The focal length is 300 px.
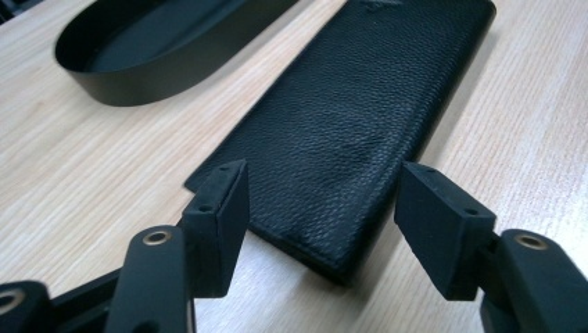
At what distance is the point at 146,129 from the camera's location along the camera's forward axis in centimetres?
20.5

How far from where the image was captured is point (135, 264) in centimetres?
5.9

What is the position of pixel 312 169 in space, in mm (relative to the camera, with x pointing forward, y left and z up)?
(132, -8, -1)

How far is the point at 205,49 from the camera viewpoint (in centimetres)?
21.2

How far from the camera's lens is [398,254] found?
12.6 centimetres

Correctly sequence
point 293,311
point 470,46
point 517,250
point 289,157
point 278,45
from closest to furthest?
point 517,250 → point 293,311 → point 289,157 → point 470,46 → point 278,45

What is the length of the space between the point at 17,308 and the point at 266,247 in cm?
9.6

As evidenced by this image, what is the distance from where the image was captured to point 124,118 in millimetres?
217

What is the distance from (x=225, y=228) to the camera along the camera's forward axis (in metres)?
0.075

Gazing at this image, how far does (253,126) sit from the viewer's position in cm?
16.7

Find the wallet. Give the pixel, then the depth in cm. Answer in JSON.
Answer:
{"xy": [347, 117], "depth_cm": 15.0}

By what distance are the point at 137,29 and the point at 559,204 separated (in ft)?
1.124

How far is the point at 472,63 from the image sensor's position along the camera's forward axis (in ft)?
0.589

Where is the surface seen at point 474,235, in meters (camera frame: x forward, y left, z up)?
(0.067, -0.041, -0.015)

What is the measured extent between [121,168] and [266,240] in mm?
115

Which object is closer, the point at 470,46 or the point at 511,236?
the point at 511,236

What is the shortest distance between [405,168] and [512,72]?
0.127 m

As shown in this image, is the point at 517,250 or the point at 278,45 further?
the point at 278,45
